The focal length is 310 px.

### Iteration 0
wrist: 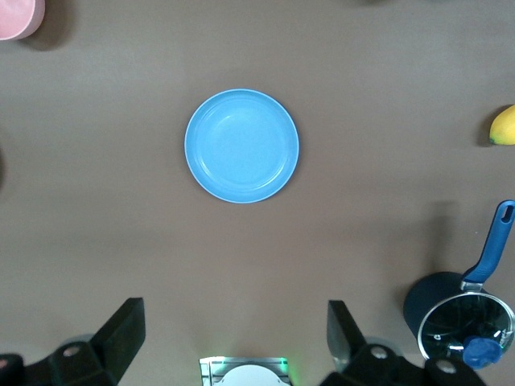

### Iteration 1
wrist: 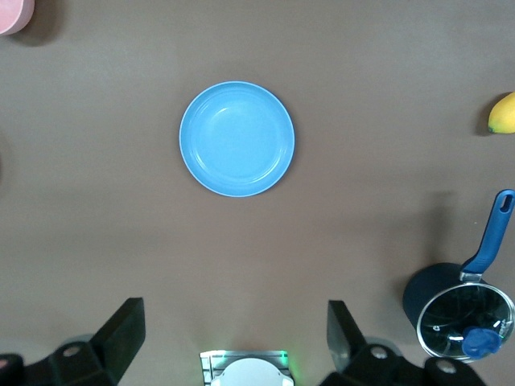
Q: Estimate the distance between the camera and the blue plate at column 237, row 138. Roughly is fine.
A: 55 cm
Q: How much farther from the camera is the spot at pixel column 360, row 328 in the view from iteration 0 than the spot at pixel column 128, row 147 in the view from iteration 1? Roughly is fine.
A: 9 cm
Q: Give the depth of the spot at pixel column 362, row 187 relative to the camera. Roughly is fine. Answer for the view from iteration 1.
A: 58 cm
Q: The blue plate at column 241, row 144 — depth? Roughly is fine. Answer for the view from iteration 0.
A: 55 cm
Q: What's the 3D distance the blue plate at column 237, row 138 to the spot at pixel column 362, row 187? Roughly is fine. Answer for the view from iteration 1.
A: 25 cm
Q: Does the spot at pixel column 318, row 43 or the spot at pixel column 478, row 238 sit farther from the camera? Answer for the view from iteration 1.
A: The spot at pixel column 478, row 238
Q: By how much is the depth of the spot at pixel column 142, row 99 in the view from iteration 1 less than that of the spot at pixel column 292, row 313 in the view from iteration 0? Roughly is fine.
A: 11 cm
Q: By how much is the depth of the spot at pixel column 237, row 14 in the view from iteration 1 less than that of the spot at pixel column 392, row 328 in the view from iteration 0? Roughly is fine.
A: 15 cm
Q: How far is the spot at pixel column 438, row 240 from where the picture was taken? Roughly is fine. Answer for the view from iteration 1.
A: 60 cm
